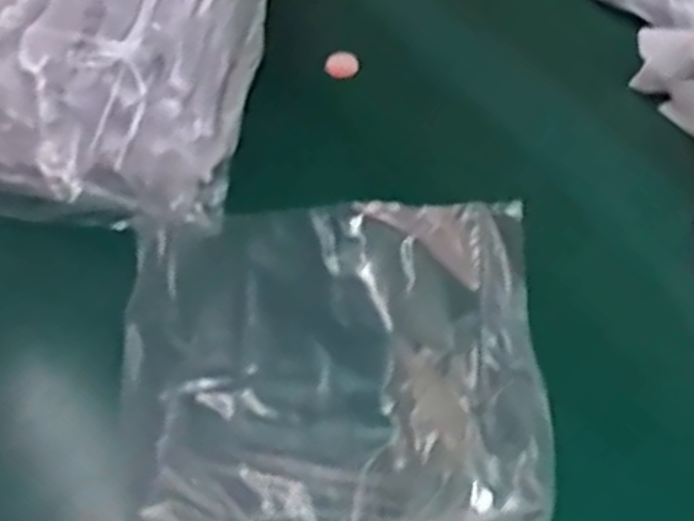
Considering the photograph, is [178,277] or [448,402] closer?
[448,402]

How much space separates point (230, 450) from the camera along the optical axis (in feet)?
1.666

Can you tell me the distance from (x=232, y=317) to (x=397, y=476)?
13.9 cm

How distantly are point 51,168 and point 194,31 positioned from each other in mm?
122

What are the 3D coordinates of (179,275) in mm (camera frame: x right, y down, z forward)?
(-100, 8, 559)

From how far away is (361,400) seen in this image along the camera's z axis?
51.6 centimetres

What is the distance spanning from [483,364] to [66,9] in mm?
305

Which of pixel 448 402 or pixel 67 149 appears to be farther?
pixel 67 149

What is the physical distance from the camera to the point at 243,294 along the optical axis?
0.556 metres

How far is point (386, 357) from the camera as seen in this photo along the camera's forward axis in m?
0.528

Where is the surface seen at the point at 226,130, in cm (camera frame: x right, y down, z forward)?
(-7.8, -8.6, 59.0)

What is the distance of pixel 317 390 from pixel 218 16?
0.761 ft

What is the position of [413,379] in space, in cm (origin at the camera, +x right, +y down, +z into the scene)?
(3.9, 6.7, 51.5)

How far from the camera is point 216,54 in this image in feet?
1.764

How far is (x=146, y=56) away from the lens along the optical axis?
1.677 feet

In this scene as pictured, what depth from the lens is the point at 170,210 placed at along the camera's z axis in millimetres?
538

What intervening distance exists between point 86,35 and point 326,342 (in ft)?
0.727

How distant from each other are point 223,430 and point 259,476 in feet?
0.135

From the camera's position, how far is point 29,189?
0.556 m

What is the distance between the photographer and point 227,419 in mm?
515
